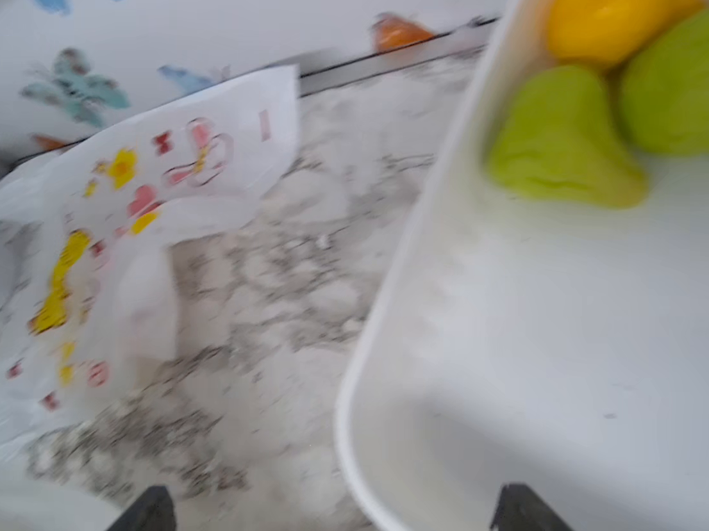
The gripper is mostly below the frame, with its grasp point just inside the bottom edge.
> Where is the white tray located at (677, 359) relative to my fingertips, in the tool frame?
Right: 18.5 centimetres, down: 5.4 centimetres and forward: 12.2 centimetres.
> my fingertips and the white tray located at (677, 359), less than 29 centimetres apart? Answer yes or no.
Yes.
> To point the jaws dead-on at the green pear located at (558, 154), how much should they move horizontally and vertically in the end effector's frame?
Right: 12.5 centimetres and up: 3.5 centimetres.
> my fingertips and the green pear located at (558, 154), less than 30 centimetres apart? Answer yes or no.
Yes.
